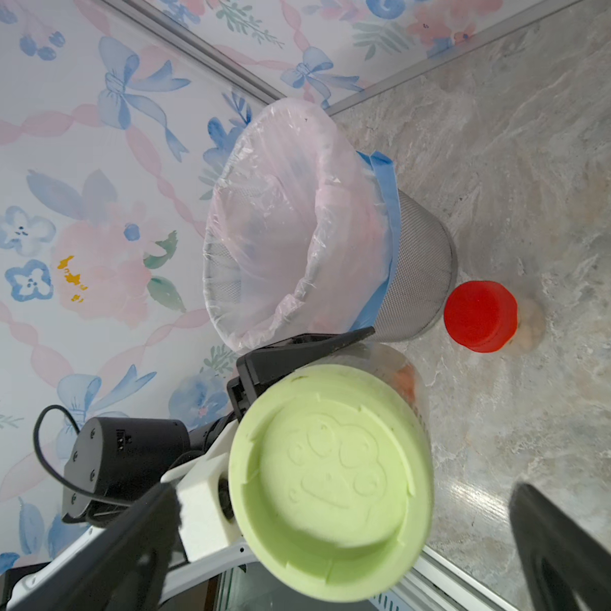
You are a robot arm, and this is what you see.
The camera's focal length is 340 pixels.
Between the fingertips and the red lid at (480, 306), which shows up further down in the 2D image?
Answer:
the fingertips
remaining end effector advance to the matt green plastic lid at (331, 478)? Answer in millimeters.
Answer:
30 mm
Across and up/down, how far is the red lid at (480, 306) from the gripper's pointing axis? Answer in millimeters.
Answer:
right 132 mm and down 69 mm
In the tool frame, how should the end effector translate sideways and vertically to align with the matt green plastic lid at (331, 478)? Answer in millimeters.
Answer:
left 8 mm and down 29 mm
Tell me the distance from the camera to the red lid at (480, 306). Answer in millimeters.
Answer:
350 mm
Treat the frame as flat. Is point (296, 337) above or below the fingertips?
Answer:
above
